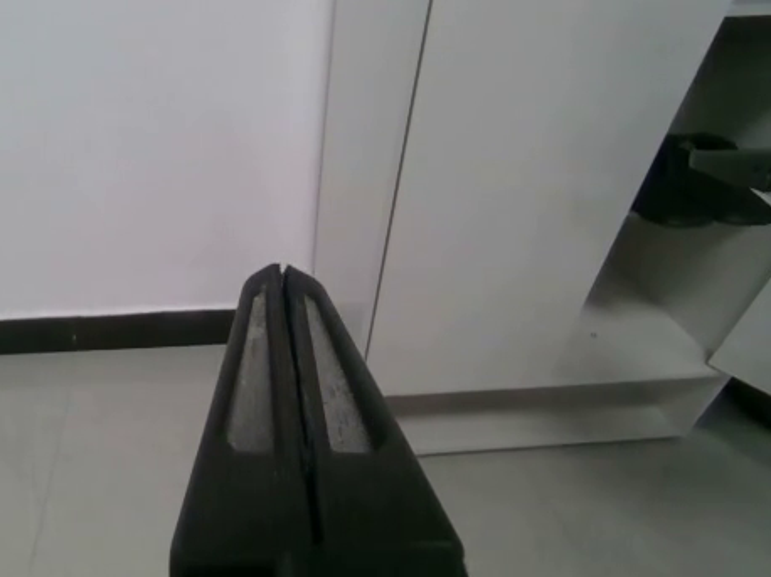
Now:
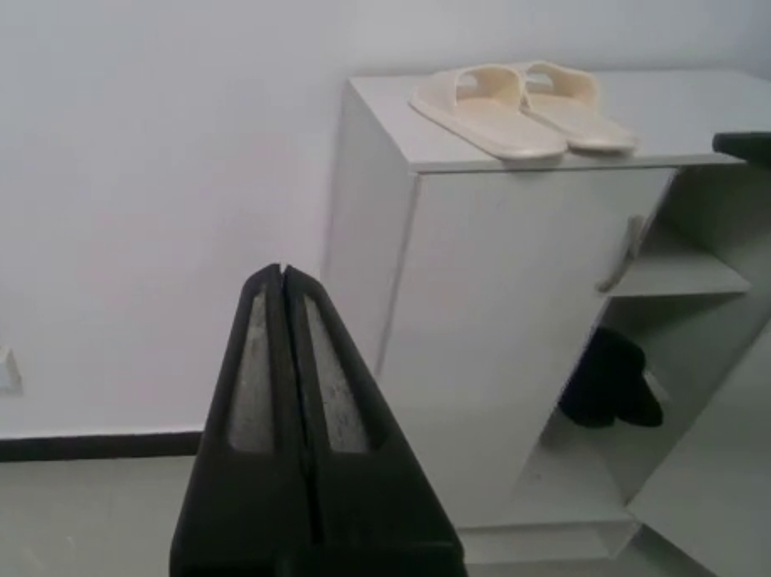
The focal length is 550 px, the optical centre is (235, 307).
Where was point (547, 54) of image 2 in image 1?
out of view
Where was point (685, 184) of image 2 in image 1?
out of view
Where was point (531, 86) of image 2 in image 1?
out of view
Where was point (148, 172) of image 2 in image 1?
out of view
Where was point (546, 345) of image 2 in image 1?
[637, 50]
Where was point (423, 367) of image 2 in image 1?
[470, 83]
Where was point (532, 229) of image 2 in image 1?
out of view
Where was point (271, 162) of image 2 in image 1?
out of view
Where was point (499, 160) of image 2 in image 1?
out of view
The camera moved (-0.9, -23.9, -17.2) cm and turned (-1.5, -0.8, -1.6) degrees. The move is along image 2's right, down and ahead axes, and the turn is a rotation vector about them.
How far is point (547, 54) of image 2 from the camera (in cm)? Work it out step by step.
Same point in image 1: out of view, so can't triangulate
Estimated depth ≈ 64.7 cm
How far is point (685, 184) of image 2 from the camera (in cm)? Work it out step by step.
Same point in image 1: out of view, so can't triangulate
Estimated depth ≈ 68.8 cm
